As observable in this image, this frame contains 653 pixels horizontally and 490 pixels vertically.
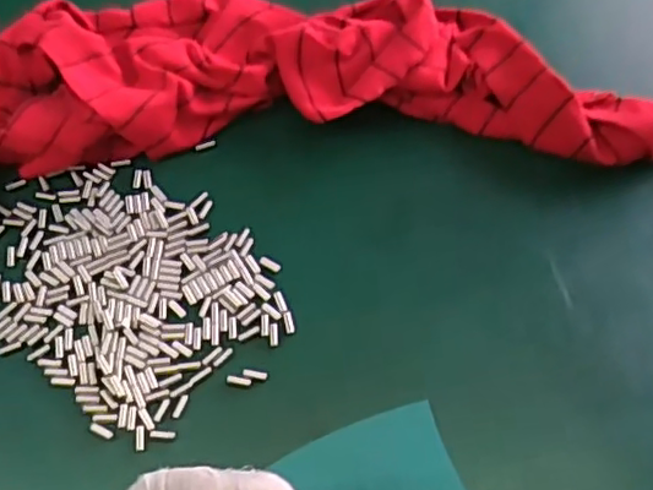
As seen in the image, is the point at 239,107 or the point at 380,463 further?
the point at 239,107

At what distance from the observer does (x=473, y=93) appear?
1.578 ft

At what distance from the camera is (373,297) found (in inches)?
17.18

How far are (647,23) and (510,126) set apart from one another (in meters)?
0.166

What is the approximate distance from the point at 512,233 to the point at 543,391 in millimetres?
96

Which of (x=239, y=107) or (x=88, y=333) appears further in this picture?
(x=239, y=107)

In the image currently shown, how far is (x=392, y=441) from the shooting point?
40.2 cm

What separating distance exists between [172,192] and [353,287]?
0.129 metres

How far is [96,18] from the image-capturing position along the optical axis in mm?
486

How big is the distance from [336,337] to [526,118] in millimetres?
183

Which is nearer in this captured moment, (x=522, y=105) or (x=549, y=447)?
(x=549, y=447)

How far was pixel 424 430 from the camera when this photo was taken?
1.334 feet

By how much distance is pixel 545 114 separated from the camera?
46.4 centimetres

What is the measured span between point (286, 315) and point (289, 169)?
3.92 inches

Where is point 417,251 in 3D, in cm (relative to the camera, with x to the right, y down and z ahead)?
(5.4, 0.4, 45.0)

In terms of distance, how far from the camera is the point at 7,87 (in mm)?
458

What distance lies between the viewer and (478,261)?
45.2 cm

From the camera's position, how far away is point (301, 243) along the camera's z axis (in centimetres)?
45.0

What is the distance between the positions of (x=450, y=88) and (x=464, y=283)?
125 mm

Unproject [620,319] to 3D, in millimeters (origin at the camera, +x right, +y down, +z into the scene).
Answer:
(165, 42, 432)

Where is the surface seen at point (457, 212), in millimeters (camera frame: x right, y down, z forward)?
(80, -20, 463)
